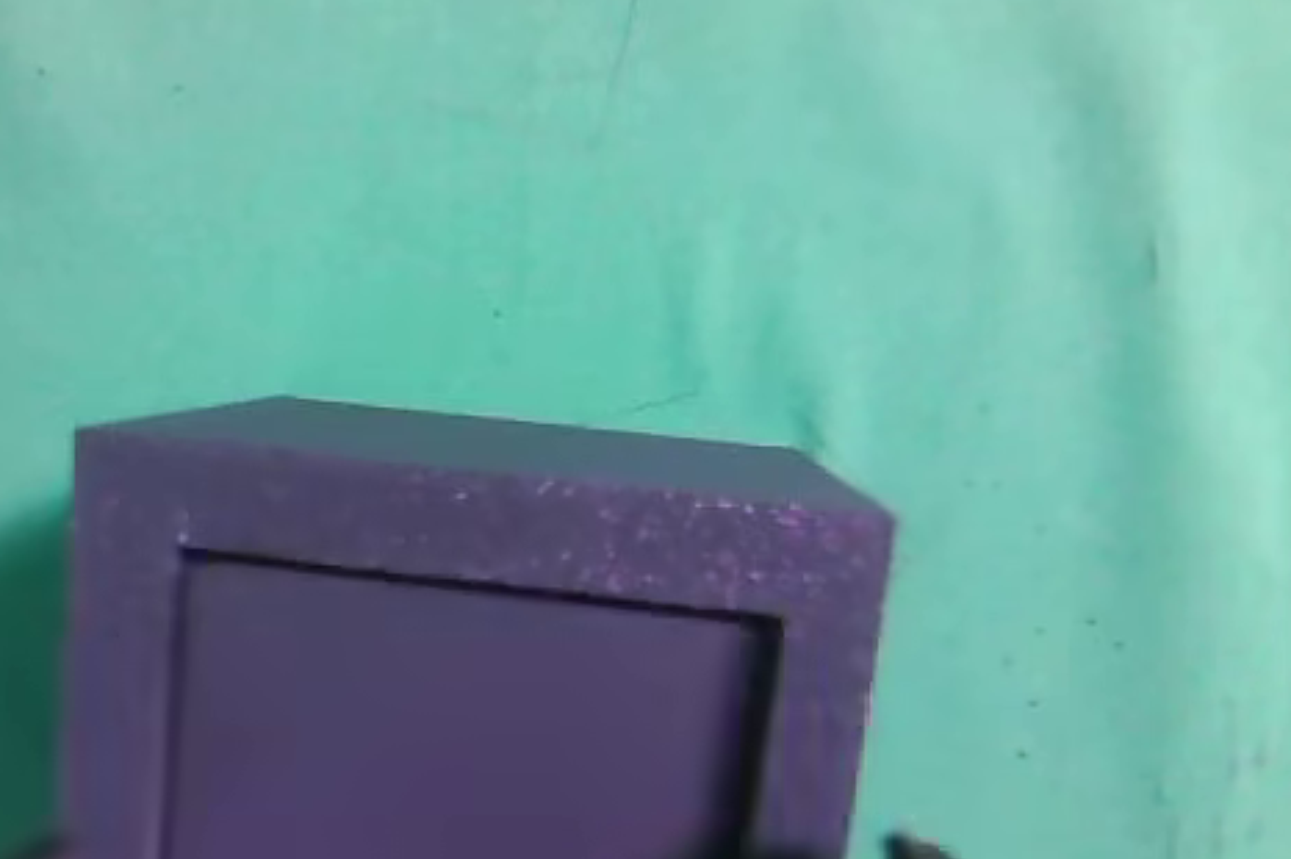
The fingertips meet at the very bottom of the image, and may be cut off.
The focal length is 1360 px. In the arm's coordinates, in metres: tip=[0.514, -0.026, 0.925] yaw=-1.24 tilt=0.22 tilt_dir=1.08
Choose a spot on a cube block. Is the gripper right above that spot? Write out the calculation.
Cube block: at (450, 827)
Where the gripper would land: (494, 731)
Error right in the picture ≈ -0.004 m
Error up in the picture ≈ -0.011 m
Picture right, in the arm's axes = (cos(yaw), sin(yaw)) = (cos(-1.24), sin(-1.24)) = (0.325, -0.946)
Picture up, in the arm's axes = (-sin(yaw), cos(yaw)) = (0.946, 0.325)
Move = error right × picture right + error up × picture up = -0.004 × (0.325, -0.946) + (-0.011) × (0.946, 0.325) = (-0.012, 0.000) m
New position = tip + move = (0.514, -0.026) + (-0.012, 0.000) = (0.502, -0.026) m
Length of the move = √((-0.012)² + 0.000²) = 0.012 m
Lined up (within 0.02 m)? 0.012 < 0.02, so yes
